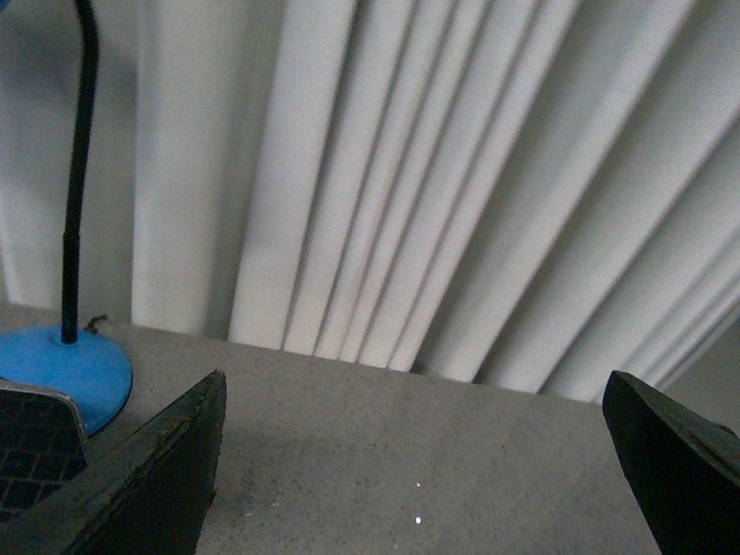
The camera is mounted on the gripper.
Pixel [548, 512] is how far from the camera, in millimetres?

444 mm

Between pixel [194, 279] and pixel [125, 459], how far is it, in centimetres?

42.5 cm

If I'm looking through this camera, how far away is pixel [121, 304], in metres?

0.498 m

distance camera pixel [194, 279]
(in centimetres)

47.0 cm

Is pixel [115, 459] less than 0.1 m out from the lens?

Yes

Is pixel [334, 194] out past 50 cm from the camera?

No

